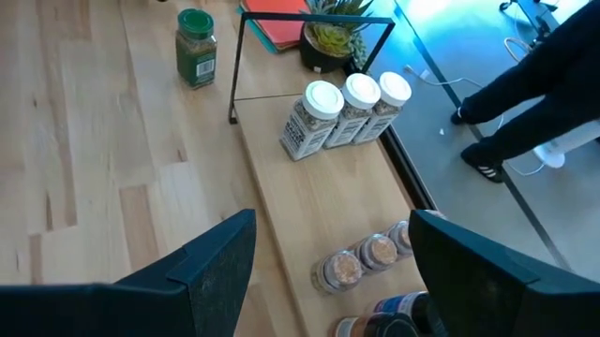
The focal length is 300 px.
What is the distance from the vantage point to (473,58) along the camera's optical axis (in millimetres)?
2319

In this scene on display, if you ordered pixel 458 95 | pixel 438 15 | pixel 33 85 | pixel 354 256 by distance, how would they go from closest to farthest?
1. pixel 354 256
2. pixel 33 85
3. pixel 458 95
4. pixel 438 15

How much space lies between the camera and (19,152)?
0.35m

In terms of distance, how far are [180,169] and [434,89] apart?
1971 mm

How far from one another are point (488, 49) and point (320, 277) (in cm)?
282.2

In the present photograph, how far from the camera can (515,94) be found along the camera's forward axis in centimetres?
145.9

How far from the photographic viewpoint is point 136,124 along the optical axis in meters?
0.41

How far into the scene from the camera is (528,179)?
1.86m

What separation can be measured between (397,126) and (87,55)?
5.049ft

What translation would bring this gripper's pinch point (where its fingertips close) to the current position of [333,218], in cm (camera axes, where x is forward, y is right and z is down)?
(27.6, 2.4, 4.3)

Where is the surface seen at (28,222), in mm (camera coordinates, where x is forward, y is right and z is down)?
(322, -298, 56)

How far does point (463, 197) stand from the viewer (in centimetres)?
162.7

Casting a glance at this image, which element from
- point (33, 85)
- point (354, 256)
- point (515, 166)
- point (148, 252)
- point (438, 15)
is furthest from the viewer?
point (438, 15)

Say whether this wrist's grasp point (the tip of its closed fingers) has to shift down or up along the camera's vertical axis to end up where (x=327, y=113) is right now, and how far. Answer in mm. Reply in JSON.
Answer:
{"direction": "up", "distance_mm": 79}

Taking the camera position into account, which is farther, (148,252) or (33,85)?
(33,85)

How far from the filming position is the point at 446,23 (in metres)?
2.44

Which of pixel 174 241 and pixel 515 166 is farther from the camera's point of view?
pixel 515 166

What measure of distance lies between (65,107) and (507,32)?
334.4 cm

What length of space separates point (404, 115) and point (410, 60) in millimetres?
525

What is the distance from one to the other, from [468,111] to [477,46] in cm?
101.8

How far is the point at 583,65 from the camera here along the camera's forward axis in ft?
3.73

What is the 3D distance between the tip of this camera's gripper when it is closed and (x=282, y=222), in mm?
261

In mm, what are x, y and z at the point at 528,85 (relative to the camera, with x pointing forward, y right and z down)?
(1374, 1017, -387)

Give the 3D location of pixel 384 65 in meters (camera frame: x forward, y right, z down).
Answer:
(1.955, 0.509, -0.680)

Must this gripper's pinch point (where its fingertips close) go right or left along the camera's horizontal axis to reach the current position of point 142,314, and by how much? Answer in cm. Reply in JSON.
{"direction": "left", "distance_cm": 3.5}

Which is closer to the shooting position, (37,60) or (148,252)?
(148,252)

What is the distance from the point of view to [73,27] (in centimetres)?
44.8
